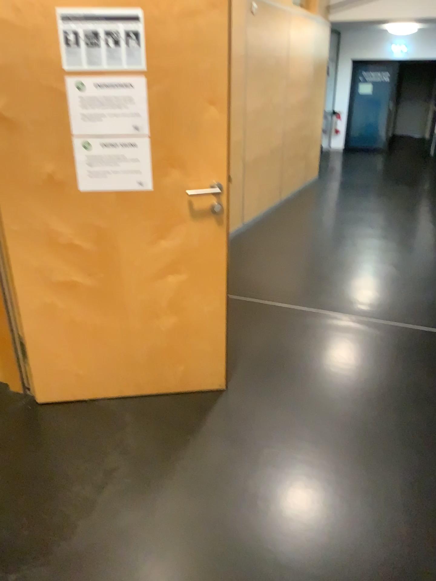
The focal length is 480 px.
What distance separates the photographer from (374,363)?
8.59 feet

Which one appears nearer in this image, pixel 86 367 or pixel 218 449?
pixel 218 449

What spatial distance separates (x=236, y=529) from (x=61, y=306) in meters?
1.18

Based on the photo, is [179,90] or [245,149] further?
[245,149]

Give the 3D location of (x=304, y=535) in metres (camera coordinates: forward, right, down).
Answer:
(1.67, 0.30, 0.87)

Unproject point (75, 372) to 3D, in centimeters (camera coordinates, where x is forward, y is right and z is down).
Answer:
(233, -69, 43)

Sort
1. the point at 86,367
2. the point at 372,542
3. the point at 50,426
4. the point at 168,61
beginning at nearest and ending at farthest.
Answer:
the point at 372,542
the point at 168,61
the point at 50,426
the point at 86,367

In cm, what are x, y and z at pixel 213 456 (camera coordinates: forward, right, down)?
(202, -1, 72)

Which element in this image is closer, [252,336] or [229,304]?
[252,336]

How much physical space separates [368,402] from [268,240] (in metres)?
2.50

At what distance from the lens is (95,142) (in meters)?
1.89

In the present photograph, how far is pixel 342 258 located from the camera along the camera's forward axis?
416 cm

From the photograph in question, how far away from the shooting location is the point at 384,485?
1.87 m

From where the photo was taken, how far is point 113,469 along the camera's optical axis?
1945mm

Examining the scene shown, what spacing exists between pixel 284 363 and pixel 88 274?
3.80 ft

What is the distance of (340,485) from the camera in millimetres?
1871

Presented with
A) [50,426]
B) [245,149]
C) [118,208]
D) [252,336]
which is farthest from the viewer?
[245,149]

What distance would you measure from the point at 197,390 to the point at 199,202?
0.96 m

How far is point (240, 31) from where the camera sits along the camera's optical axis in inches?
178

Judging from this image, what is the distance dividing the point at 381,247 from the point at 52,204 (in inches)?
132

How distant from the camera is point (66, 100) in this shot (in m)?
1.81

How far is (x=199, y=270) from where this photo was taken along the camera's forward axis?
2178 millimetres

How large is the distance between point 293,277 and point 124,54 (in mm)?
2315
